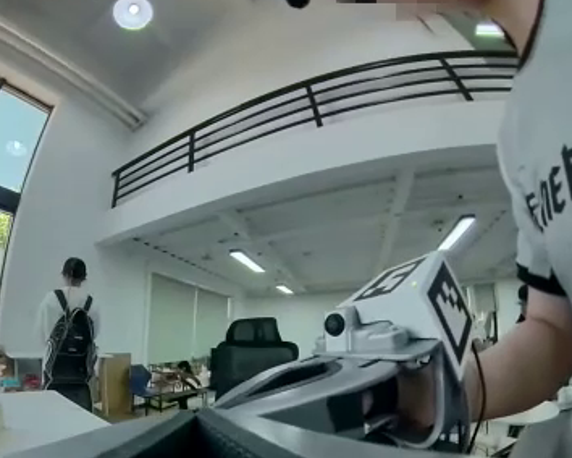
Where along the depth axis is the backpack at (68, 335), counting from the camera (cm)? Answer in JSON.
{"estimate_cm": 106.5}
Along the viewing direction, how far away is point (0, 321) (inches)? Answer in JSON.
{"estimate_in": 52.3}
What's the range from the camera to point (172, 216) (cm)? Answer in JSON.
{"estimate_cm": 276.4}
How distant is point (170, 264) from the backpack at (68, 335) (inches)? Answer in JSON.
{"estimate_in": 137.8}
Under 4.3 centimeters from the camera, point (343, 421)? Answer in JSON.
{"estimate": false}
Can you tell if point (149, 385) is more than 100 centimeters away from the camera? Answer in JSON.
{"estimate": true}
